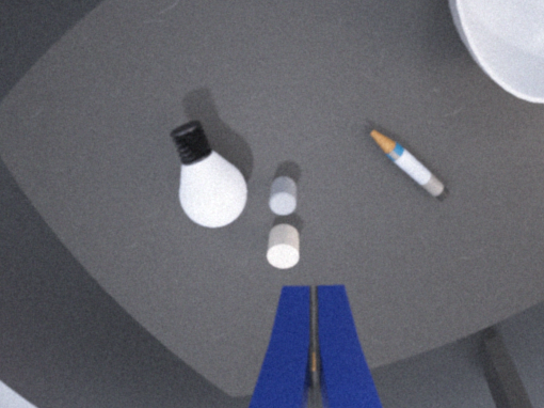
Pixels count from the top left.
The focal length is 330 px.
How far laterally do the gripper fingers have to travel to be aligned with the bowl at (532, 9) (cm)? Right: 18.6cm
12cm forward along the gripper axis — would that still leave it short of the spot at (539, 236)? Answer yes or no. Yes
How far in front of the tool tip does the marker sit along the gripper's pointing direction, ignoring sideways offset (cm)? About 17.4cm
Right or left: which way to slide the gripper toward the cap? Left
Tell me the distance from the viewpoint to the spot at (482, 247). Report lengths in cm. About 33.4cm
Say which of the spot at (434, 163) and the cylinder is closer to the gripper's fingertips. The cylinder
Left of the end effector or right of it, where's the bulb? Left
